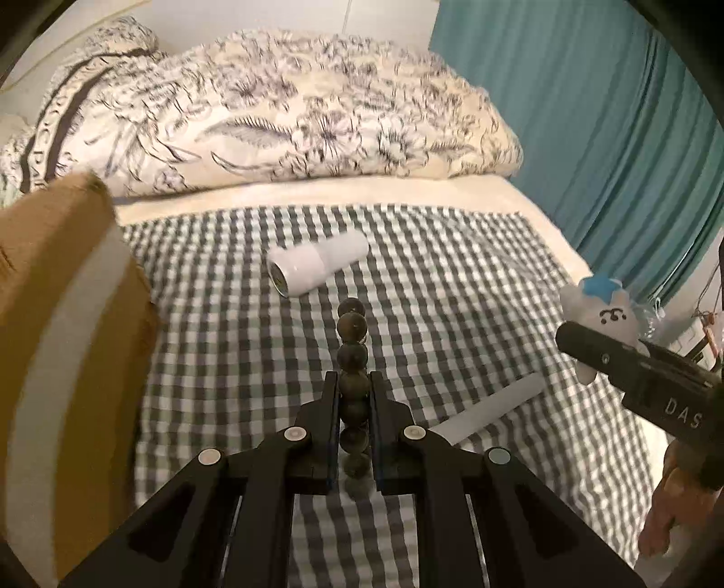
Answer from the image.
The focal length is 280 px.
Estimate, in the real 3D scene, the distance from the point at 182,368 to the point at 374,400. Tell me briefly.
~174 mm
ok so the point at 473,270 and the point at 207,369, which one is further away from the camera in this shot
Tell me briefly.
The farther one is the point at 473,270.
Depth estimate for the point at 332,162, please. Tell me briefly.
Depth: 371 mm.
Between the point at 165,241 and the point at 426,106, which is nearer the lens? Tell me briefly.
Closer: the point at 165,241
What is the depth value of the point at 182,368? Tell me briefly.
Roughly 193 mm.
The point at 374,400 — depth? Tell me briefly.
The camera is 97 mm from the point at 374,400.
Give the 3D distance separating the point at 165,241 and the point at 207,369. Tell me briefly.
About 183 mm.
